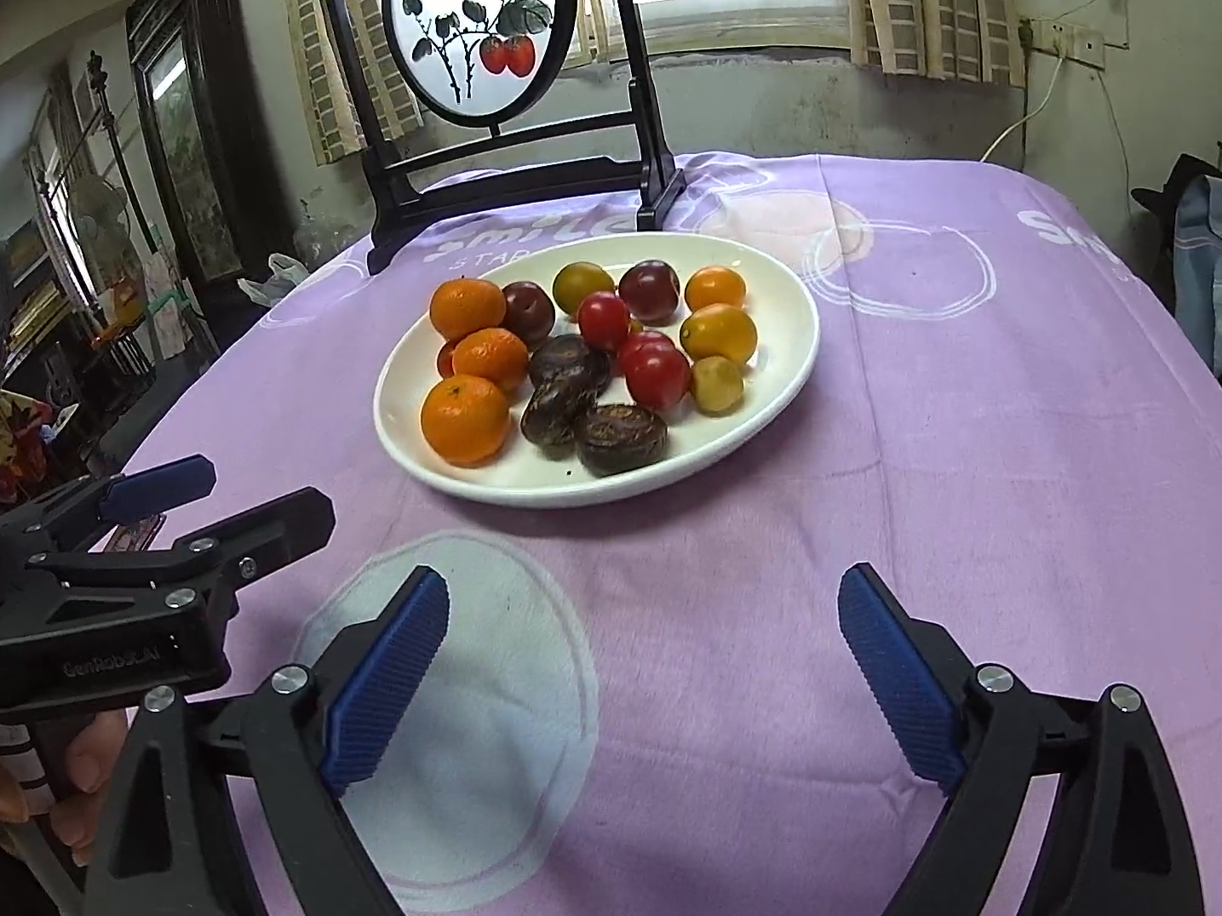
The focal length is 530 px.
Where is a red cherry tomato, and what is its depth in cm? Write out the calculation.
Pixel: (601, 317)
Edge pixels: (599, 348), (608, 292)
Apparent size = √((608 − 599)² + (348 − 292)²) = 57 px
Physical size ≈ 3.1 cm
Distance = focal length × physical size / apparent size = 530 × 3.1 / 57 = 28.8 cm
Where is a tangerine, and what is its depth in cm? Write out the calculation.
Pixel: (464, 413)
Edge pixels: (444, 460), (484, 380)
Apparent size = √((484 − 444)² + (460 − 380)²) = 89 px
Physical size ≈ 4.4 cm
Distance = focal length × physical size / apparent size = 530 × 4.4 / 89 = 26.2 cm
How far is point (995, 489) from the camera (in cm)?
19.5
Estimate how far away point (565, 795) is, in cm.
14.1
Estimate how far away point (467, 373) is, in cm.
26.8
